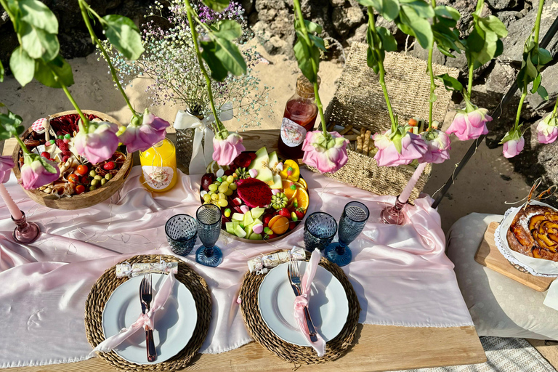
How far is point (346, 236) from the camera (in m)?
1.43
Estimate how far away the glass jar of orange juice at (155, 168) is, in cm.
154.0
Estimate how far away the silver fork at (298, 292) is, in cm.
131.9
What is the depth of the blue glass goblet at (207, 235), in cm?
133.9
